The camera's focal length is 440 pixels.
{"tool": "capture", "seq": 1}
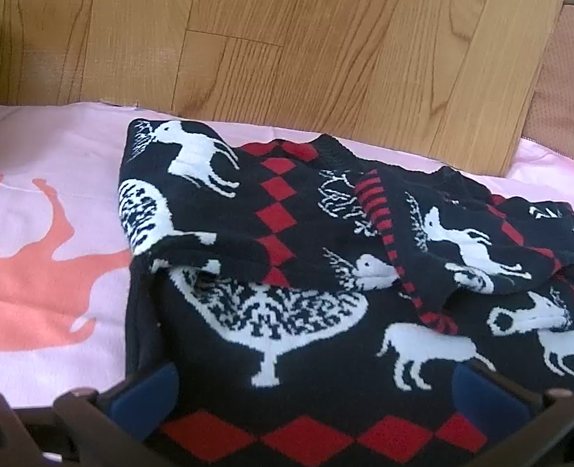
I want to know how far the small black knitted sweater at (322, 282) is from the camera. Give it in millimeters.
196 millimetres.
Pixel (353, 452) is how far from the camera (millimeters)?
133 millimetres.
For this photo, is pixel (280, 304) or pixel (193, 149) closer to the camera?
Pixel (280, 304).
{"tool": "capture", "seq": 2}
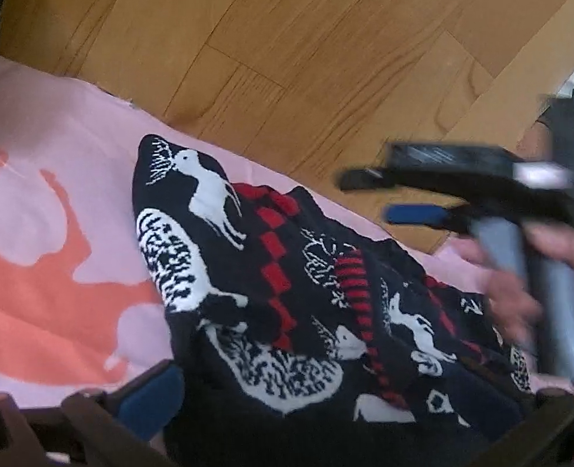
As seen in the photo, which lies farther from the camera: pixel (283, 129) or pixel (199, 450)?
Pixel (283, 129).
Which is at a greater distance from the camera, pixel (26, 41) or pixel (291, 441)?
Pixel (26, 41).
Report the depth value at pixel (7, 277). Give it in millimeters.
152 millimetres.
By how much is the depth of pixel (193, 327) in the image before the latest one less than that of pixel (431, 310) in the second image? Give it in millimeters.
163 millimetres.
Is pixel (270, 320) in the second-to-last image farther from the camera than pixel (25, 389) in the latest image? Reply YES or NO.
YES.
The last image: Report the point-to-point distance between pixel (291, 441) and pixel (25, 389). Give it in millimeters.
110 millimetres.
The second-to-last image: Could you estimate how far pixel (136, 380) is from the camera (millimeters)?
108 millimetres.
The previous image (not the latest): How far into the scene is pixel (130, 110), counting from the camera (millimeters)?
346 millimetres.
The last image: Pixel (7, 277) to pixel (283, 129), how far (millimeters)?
295 millimetres.
